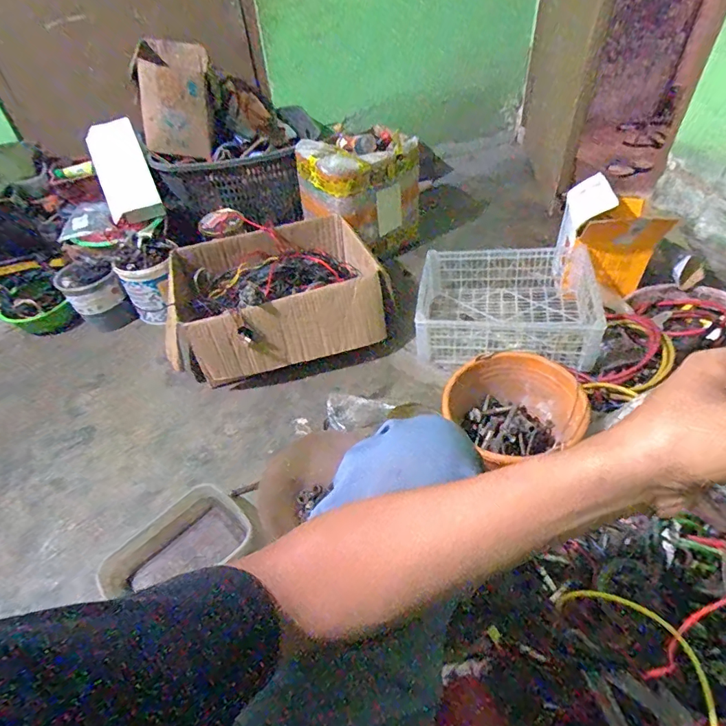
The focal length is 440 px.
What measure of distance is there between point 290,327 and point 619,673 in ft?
2.791

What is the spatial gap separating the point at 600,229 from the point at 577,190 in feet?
0.381

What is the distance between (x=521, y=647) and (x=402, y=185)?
3.805 feet

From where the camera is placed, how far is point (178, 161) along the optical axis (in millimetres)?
1248

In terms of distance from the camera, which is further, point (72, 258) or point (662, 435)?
point (72, 258)

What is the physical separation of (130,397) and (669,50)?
2.438m

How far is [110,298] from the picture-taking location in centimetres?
121.4

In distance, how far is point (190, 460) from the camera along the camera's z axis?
99.1 cm

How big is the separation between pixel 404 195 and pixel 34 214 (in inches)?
42.71

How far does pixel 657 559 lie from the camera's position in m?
0.686

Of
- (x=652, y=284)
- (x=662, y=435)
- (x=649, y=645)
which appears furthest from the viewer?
(x=652, y=284)

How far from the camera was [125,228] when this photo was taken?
3.951 ft

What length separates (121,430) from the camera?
1.056 meters

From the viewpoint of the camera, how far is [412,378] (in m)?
1.121

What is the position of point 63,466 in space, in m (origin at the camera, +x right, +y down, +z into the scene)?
(-0.649, 0.224, 0.964)

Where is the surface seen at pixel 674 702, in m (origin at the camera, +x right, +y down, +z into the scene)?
(0.399, 0.434, 0.568)

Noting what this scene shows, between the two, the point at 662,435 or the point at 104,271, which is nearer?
the point at 662,435

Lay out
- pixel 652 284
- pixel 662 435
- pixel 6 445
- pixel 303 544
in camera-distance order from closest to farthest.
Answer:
pixel 662 435
pixel 303 544
pixel 6 445
pixel 652 284

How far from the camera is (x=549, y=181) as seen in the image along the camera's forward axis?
1.685 meters

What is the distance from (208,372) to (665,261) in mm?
1152

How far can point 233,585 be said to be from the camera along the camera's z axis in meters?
0.302

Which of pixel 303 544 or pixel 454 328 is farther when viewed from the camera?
pixel 454 328

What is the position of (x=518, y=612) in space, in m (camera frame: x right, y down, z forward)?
(0.250, 0.401, 0.713)
